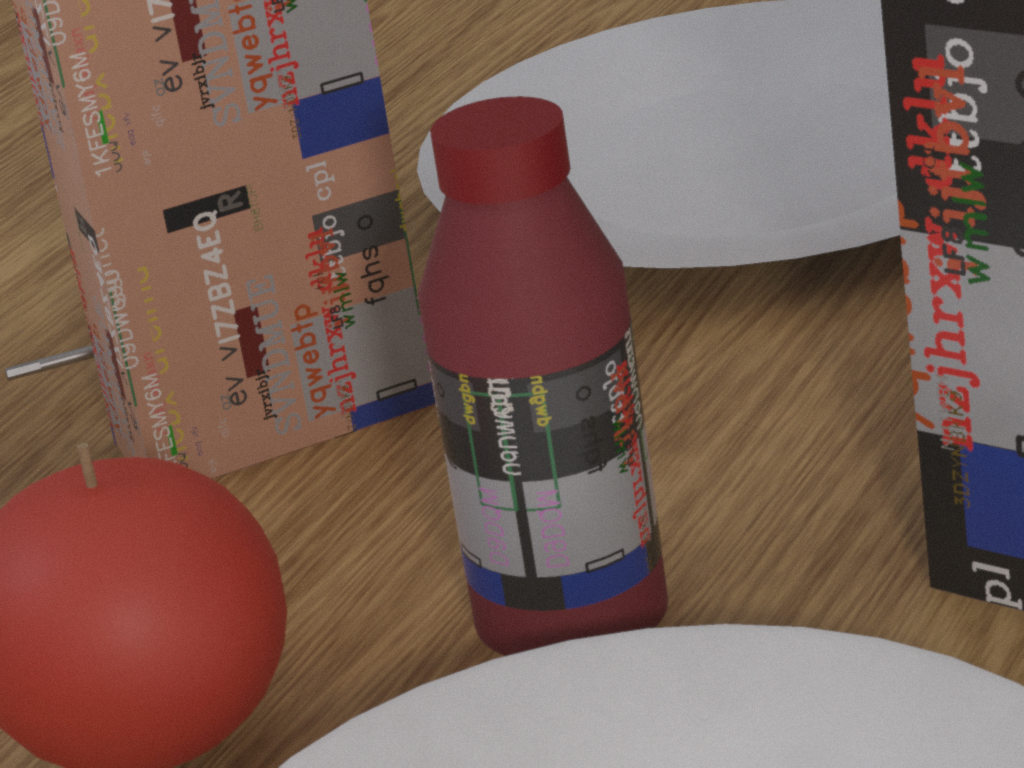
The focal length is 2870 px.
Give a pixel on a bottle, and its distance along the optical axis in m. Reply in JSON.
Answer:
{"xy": [536, 388], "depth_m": 0.644}

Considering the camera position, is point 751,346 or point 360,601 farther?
point 751,346

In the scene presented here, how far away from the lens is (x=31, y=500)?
644mm

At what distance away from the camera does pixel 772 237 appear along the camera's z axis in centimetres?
84.5

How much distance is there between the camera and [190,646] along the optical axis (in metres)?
0.626

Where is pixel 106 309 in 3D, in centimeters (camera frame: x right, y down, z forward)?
(-10.7, -2.0, 75.9)

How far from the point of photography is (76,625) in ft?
2.039

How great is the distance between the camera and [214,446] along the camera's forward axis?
779mm

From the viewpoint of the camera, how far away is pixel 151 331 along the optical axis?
29.84 inches

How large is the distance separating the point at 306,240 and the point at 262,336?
0.095 feet

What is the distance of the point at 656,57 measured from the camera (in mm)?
984

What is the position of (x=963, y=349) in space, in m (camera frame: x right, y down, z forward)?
(0.101, -0.008, 0.645)

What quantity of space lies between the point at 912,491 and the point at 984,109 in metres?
0.142

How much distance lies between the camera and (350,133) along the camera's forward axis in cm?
76.0

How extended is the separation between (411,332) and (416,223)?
0.131m

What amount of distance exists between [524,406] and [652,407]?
0.470 feet

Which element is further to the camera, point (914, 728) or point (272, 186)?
point (272, 186)

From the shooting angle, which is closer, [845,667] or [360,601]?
[845,667]
